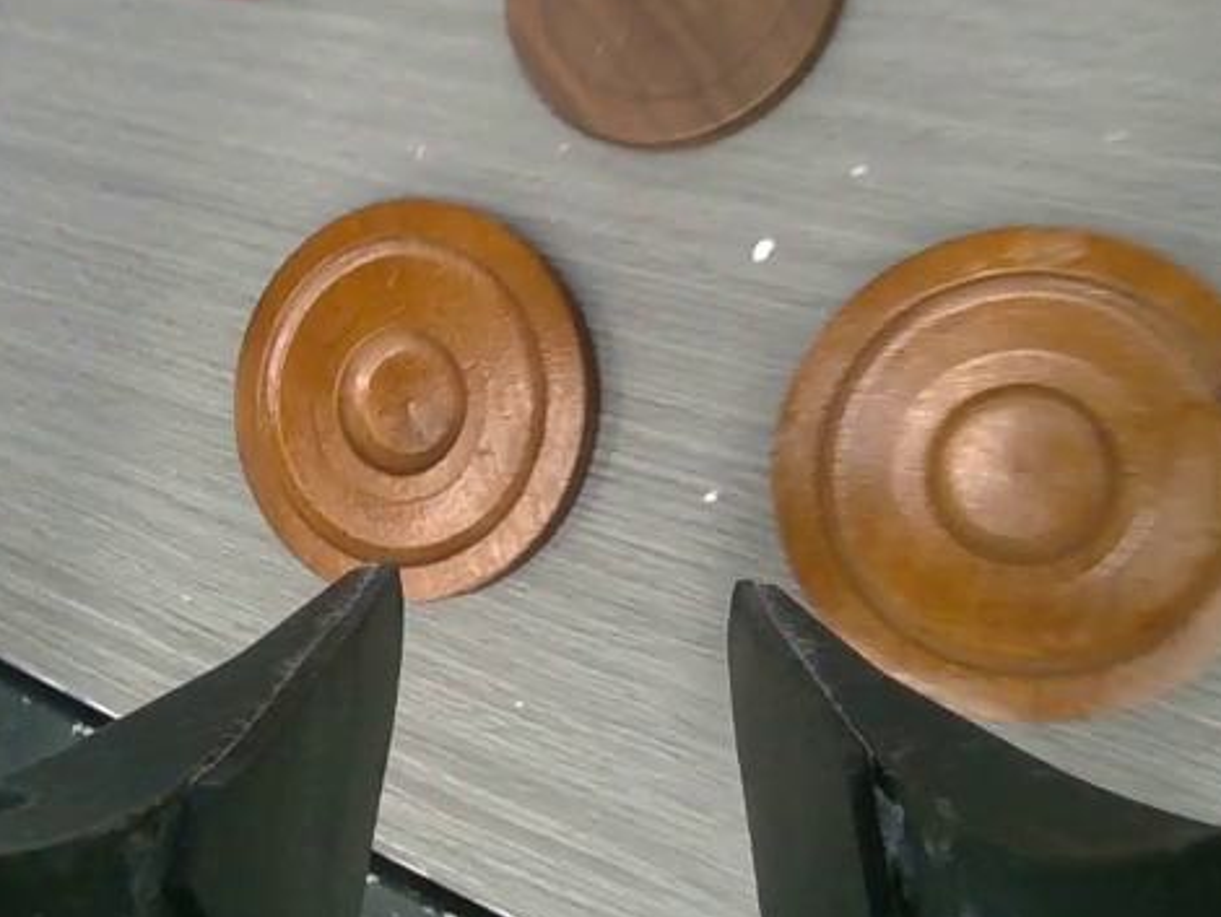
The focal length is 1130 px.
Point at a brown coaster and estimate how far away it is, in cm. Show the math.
Pixel: (1043, 458)
Edges: (1039, 229), (1039, 718)
Size in the image = 718 - 229 = 489 px
Physical size ≈ 10.7 cm
Depth = focal length × physical size / size in the image = 1130 × 10.7 / 489 = 24.7 cm
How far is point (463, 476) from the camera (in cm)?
29.9
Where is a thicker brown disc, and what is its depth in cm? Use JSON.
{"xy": [414, 375], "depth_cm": 30.7}
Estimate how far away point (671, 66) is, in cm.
27.9
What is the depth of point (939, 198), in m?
0.26
